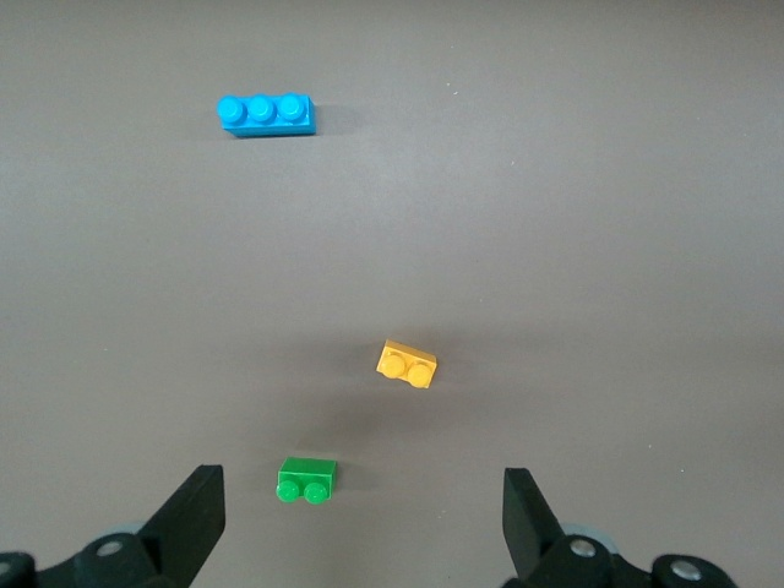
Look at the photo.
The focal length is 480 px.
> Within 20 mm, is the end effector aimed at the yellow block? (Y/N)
N
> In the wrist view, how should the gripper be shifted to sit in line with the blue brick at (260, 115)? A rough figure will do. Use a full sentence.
Centering the claw on the blue brick at (260, 115) means moving it 129 mm left and 221 mm up.
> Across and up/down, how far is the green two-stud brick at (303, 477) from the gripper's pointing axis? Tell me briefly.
Shift 97 mm left and 176 mm down.
